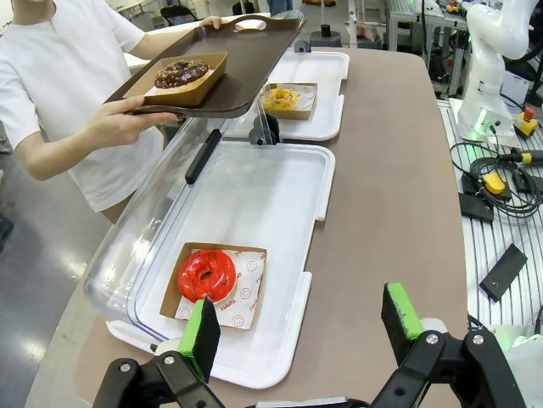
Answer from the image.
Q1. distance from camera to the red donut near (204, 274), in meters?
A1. about 0.454 meters

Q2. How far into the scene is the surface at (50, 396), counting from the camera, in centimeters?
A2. about 105.6 centimeters

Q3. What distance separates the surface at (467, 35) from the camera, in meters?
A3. about 1.678 meters

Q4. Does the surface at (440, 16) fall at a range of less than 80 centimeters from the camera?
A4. no

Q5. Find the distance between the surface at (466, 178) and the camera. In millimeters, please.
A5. about 701 millimeters

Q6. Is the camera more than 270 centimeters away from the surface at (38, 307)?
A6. no

